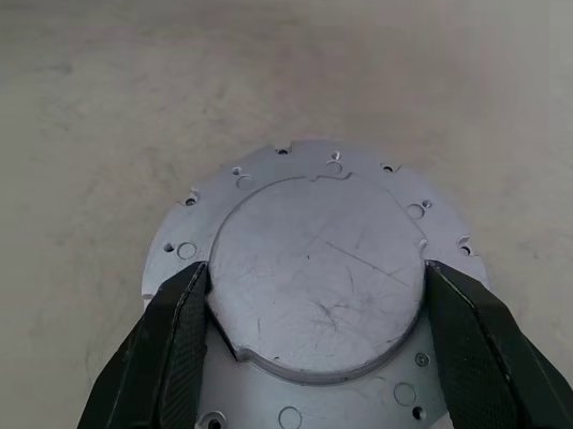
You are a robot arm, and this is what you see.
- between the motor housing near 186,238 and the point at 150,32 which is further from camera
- The point at 150,32.
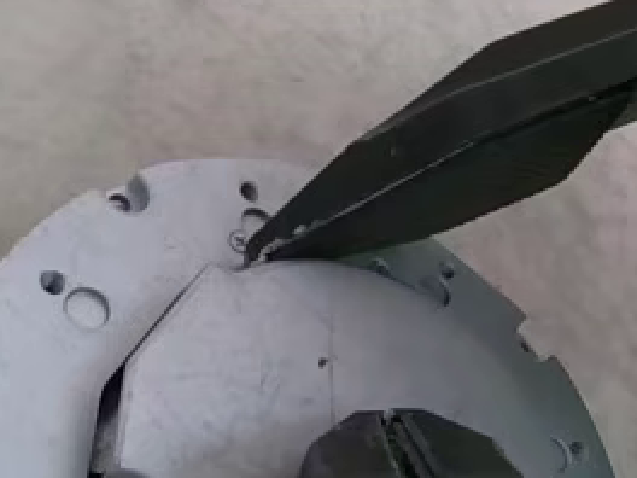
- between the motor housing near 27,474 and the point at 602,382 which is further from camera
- The point at 602,382.
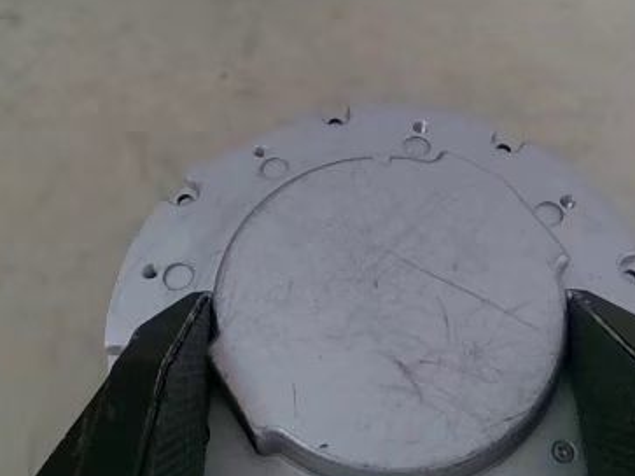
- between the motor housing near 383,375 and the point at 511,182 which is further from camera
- The point at 511,182.
